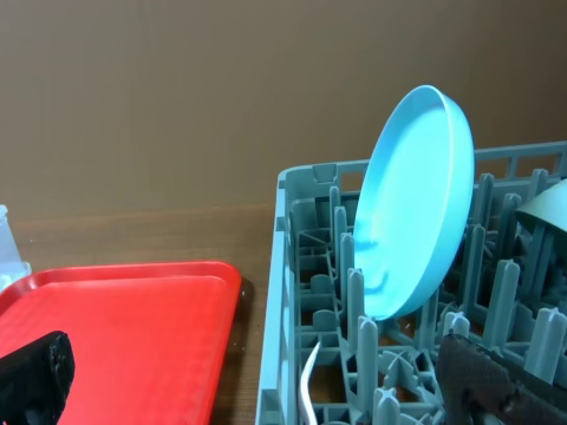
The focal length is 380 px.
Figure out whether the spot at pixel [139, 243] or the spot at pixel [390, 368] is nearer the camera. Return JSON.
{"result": "spot at pixel [390, 368]"}

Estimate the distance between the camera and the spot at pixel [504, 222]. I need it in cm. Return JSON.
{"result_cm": 36.2}

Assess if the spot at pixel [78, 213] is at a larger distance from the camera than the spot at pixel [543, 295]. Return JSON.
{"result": true}

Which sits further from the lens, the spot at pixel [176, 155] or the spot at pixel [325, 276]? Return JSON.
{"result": "spot at pixel [176, 155]"}

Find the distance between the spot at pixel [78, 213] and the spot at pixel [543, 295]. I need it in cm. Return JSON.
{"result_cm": 67.4}

